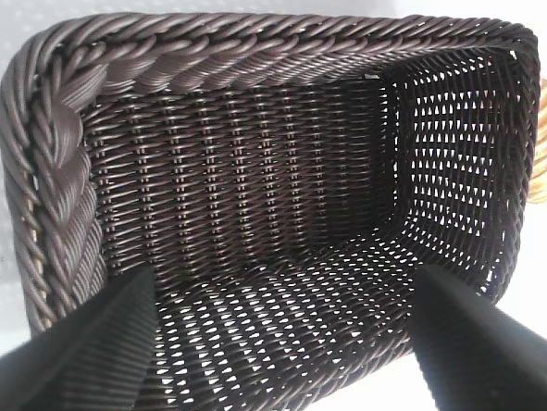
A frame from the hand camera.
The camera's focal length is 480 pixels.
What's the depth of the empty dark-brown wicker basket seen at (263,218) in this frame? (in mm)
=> Looks like 326mm.
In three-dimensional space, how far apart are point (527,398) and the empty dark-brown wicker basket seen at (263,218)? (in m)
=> About 0.25m.
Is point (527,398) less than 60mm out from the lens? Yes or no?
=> no
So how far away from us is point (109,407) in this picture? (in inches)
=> About 4in from the camera.
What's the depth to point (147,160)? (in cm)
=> 28cm, roughly.
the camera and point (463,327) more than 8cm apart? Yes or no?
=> yes
